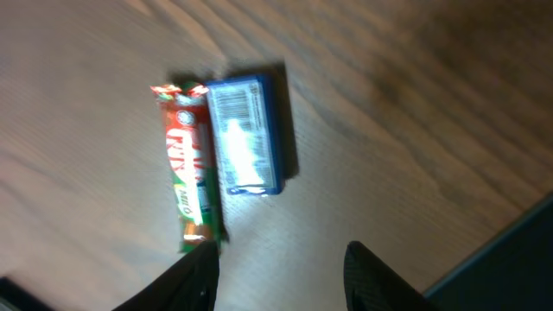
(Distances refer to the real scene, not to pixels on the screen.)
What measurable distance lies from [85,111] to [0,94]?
0.10 m

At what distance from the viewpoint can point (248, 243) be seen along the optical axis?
23.2cm

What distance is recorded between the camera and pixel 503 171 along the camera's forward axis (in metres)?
0.16

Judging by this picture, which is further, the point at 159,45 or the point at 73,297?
the point at 73,297

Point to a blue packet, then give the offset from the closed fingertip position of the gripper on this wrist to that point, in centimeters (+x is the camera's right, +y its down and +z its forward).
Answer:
(246, 134), offset (-1.9, -4.7, 7.9)

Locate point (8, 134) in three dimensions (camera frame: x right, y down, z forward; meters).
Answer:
(-0.259, -0.020, 0.266)

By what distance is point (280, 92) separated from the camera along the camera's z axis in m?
0.18

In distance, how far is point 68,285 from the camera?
325 millimetres

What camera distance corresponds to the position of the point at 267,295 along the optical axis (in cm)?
24.6

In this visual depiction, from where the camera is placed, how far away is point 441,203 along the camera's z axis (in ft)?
0.59

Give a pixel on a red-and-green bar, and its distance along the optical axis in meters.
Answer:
[191, 164], 0.199 meters

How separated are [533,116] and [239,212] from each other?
0.20 meters

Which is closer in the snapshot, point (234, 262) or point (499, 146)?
point (499, 146)

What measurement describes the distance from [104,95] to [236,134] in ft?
0.41

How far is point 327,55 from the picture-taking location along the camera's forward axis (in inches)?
6.64

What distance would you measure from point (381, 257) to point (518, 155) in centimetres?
10.7

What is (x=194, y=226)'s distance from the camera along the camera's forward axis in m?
0.22

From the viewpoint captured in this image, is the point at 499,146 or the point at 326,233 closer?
the point at 499,146

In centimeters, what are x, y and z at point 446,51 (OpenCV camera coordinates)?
(9.1, -5.7, 15.2)
